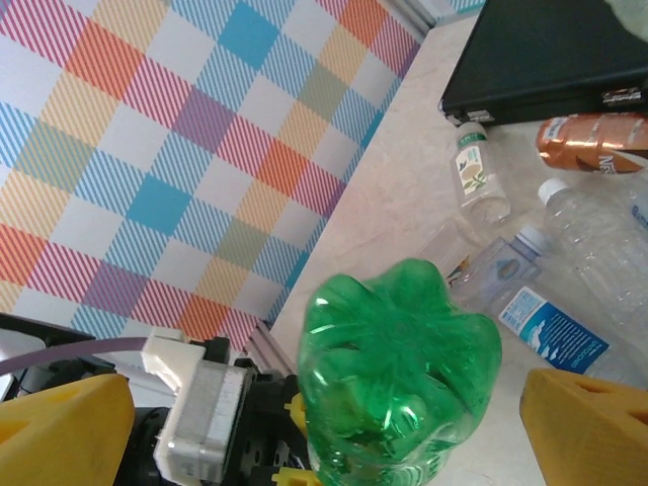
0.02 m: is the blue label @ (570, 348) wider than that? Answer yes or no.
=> Yes
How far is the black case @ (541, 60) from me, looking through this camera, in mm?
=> Roughly 451 mm
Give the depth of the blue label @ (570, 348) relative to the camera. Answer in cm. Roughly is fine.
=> Roughly 32 cm
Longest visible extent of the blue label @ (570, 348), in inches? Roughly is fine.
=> Roughly 3 in
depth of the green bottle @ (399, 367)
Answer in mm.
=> Roughly 127 mm
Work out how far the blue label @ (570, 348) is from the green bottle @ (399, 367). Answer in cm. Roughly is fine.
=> Roughly 26 cm
